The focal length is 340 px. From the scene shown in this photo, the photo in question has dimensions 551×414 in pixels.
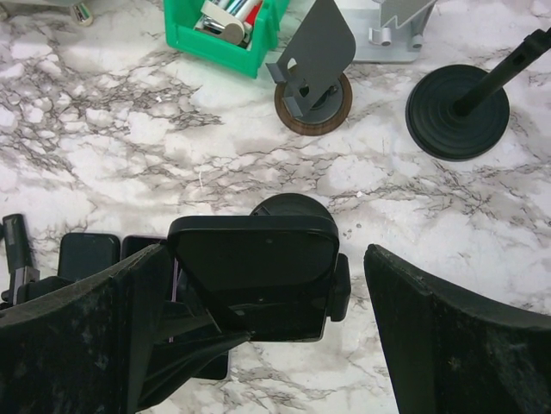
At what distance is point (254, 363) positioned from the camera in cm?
39.4

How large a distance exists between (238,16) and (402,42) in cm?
20.1

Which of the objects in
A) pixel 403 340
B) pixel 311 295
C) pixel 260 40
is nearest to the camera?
pixel 403 340

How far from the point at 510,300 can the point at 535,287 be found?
31 mm

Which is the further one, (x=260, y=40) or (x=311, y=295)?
(x=260, y=40)

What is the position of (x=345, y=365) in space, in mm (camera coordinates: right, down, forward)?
(77, 178, 385)

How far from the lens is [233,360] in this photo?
1.301ft

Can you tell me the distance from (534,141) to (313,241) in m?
0.384

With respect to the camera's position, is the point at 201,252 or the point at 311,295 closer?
the point at 201,252

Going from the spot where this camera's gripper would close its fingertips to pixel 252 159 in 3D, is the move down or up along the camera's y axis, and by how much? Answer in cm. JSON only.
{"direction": "up", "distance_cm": 8.1}

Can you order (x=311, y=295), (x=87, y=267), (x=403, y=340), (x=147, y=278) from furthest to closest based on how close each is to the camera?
(x=87, y=267)
(x=311, y=295)
(x=147, y=278)
(x=403, y=340)

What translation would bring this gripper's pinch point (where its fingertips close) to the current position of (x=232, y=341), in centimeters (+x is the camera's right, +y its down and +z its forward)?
(-2.3, 6.4, 6.6)

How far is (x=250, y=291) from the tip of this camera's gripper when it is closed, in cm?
3.5

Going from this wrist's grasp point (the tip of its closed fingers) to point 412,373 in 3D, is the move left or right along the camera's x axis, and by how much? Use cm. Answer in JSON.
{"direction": "right", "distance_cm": 4.5}

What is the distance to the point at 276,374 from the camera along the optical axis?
0.391 meters

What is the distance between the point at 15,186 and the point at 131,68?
0.219 meters

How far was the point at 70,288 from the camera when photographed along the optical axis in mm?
95

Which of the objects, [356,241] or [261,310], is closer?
[261,310]

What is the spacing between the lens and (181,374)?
0.214m

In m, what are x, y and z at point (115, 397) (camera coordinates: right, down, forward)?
(-0.049, 0.056, 0.101)

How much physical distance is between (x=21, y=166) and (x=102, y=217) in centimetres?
13.6

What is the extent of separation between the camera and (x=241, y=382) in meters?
0.394

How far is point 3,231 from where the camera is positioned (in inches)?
16.91

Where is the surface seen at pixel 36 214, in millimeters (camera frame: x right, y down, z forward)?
(-314, 6, 434)

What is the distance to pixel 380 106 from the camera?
1.327 feet

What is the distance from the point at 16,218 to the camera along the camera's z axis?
1.397 ft

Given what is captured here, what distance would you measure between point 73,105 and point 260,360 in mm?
404
